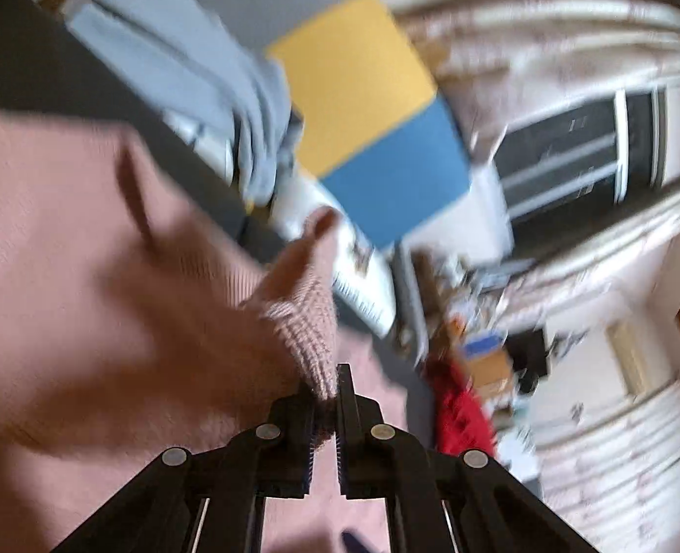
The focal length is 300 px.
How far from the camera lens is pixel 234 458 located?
6.0cm

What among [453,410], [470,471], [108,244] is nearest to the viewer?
[470,471]

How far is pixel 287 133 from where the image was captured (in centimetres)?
62.4

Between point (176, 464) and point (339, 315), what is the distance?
34.2cm

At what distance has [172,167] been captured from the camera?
0.226 metres

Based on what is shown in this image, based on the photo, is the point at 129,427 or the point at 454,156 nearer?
the point at 129,427

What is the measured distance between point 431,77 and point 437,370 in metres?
0.839

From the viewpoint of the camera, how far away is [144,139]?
20.3 cm

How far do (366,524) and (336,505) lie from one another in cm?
6.9

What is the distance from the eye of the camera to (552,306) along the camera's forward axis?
62.82 inches

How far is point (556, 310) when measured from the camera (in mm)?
1753

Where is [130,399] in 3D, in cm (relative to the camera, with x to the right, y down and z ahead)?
(-10.5, 6.0, 11.5)

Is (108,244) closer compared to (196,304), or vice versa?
(108,244)

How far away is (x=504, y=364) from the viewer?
79.60 inches

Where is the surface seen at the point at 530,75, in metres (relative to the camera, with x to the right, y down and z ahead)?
(0.602, -0.636, 0.647)

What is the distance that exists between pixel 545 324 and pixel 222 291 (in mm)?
2487

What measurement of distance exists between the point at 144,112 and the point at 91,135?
3.77 inches

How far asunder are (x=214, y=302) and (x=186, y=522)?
0.507 ft

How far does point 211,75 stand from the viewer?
0.406 m

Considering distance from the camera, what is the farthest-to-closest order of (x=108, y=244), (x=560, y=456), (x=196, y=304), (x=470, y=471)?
1. (x=560, y=456)
2. (x=196, y=304)
3. (x=108, y=244)
4. (x=470, y=471)

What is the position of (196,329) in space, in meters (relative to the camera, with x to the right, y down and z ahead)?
(-0.086, 0.031, 0.164)

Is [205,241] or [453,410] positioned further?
[453,410]

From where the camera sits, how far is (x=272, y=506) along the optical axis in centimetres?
15.6
